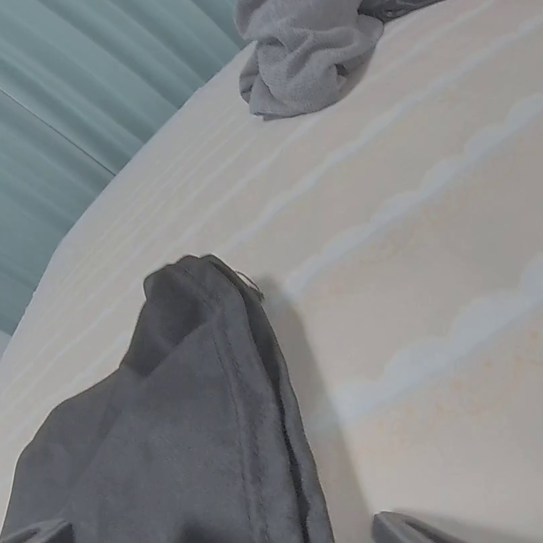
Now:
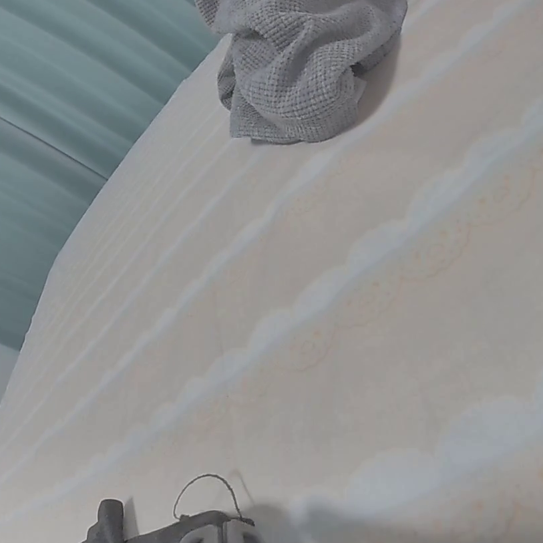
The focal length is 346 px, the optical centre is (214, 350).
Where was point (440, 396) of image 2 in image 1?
[372, 200]
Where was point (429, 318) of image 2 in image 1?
[367, 174]
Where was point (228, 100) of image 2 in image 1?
[247, 93]
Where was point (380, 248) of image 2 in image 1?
[343, 154]
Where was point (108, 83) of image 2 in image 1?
[128, 84]
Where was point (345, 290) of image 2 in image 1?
[322, 175]
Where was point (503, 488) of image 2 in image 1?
[406, 221]
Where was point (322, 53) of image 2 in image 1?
[317, 55]
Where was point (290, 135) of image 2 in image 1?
[292, 109]
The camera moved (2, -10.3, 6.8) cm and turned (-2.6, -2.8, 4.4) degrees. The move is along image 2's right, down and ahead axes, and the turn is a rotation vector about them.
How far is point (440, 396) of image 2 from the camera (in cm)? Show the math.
In image 1: (372, 200)
Lens distortion: too large to triangulate
Depth ≈ 8.5 cm
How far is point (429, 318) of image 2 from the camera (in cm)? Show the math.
In image 1: (367, 174)
Lens distortion: too large to triangulate
Depth ≈ 9.5 cm
